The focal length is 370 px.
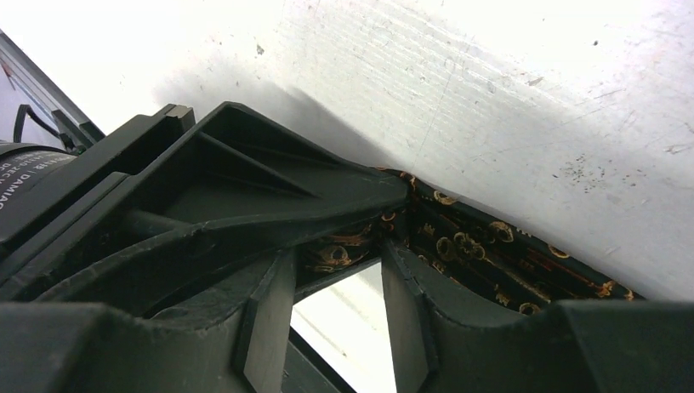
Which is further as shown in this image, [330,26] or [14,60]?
[14,60]

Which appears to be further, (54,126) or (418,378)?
(54,126)

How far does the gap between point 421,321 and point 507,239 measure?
6.9 cm

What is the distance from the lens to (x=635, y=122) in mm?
91

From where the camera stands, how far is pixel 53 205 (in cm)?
9.5

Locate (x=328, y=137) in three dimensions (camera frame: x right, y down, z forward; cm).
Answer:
(-0.8, -2.7, 16.8)

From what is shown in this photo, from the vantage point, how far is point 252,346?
0.072 meters

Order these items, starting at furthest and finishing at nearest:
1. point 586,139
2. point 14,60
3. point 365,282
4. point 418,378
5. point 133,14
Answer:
point 14,60 > point 133,14 > point 365,282 > point 586,139 > point 418,378

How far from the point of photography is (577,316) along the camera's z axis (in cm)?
3.3

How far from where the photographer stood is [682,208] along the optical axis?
0.306ft

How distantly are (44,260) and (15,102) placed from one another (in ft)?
2.435

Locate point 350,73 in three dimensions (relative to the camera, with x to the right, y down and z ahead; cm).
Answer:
(0.1, -4.7, 14.2)

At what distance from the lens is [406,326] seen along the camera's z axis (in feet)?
0.293

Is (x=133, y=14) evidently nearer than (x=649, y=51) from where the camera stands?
No

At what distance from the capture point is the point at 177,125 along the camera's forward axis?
139mm

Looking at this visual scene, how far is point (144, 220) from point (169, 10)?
0.155 m

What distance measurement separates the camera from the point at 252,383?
0.072 meters

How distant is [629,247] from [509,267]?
37 millimetres

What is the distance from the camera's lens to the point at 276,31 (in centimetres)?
15.8

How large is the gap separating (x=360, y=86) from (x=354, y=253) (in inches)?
2.61

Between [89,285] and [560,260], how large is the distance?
0.131 m

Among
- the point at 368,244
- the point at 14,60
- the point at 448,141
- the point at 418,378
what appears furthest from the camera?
the point at 14,60

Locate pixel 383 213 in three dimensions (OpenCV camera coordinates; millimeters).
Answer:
(14, 6, 141)
